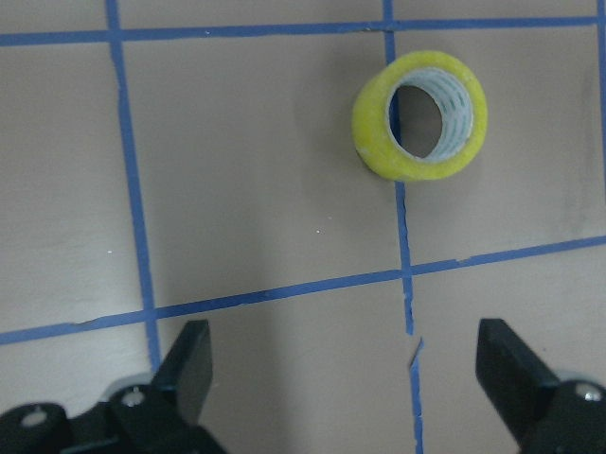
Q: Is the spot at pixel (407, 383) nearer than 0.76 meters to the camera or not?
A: yep
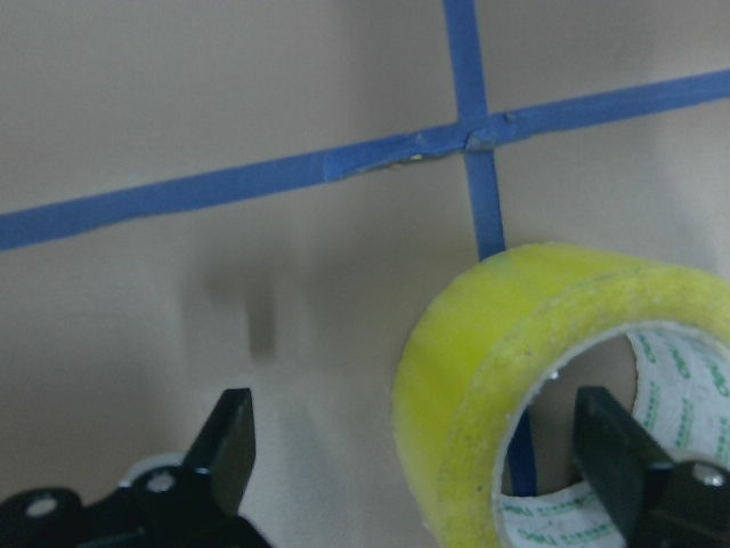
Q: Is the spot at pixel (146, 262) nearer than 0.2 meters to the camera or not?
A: yep
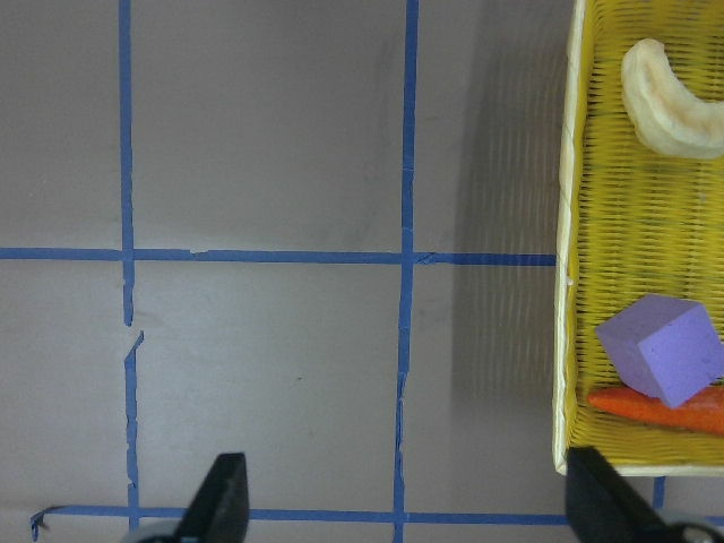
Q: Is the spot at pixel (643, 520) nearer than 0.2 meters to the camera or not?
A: yep
